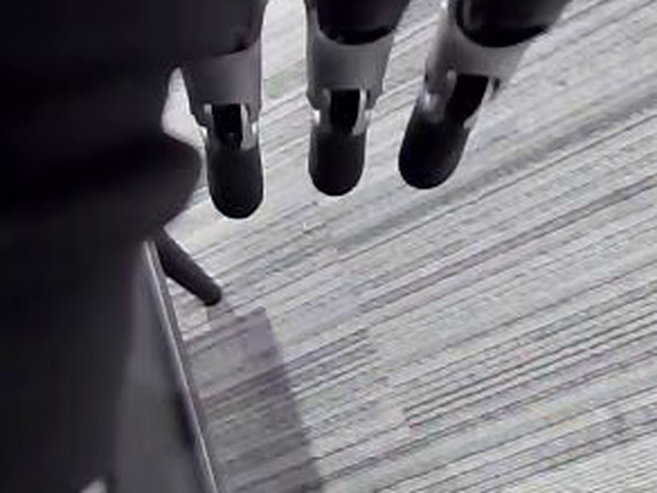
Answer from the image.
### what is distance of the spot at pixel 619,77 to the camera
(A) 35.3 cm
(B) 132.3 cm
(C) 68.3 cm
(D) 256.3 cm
C

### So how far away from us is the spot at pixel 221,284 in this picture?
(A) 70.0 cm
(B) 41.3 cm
A

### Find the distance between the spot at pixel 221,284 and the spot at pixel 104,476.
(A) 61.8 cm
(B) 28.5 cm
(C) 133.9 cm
A

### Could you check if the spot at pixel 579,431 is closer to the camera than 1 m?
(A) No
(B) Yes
B

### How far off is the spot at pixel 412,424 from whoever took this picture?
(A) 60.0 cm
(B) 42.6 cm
A

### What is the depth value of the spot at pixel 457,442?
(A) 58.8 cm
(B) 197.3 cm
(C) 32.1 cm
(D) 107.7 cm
A

